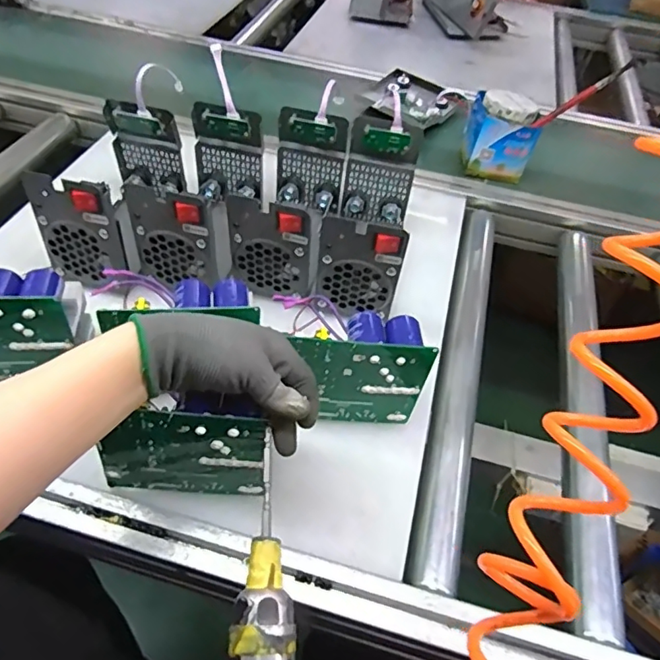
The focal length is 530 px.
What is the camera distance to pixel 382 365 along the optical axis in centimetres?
48.6

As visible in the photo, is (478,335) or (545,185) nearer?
(478,335)

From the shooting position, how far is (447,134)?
0.967m

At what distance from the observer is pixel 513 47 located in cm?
126.7

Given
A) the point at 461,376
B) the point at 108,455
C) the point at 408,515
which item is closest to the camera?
the point at 108,455

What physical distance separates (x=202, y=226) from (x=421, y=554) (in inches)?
15.62

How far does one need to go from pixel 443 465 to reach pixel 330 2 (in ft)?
4.191

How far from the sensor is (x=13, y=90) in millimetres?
1005

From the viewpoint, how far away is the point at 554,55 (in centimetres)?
126.4

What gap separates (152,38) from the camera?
113.4 centimetres

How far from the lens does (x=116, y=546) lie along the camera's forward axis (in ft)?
1.495

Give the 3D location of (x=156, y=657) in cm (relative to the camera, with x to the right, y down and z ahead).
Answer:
(-39.1, 73.7, 118.3)

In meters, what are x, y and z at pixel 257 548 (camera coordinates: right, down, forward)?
(-0.050, 0.150, 0.361)

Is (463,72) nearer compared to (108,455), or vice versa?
(108,455)

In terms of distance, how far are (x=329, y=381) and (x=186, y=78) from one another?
0.940 m

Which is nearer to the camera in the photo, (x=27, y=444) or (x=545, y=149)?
(x=27, y=444)

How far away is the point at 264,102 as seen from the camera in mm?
991

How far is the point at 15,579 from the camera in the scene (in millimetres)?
622

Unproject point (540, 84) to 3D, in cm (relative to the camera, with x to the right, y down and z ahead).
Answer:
(47.0, -54.8, 117.2)

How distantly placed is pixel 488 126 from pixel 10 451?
2.485ft

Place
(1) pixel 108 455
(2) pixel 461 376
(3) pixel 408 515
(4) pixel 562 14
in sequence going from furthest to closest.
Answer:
(4) pixel 562 14
(2) pixel 461 376
(3) pixel 408 515
(1) pixel 108 455

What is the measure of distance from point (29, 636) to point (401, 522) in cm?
47.2

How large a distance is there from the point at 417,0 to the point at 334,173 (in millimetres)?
948
